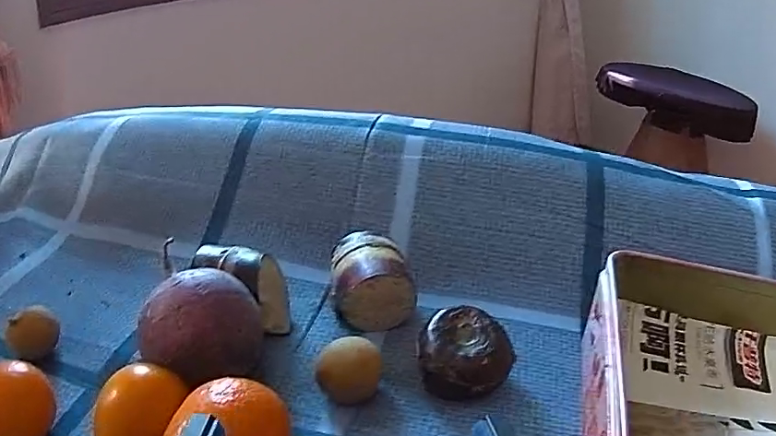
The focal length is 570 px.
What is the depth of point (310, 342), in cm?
25.6
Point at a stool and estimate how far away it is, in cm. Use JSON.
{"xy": [675, 112], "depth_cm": 156.7}
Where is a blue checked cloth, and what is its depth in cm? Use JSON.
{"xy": [431, 218], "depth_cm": 30.1}
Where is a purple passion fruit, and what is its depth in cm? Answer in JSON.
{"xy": [200, 326], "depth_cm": 20.2}
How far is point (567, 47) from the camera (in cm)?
200.9
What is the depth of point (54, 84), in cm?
97.7
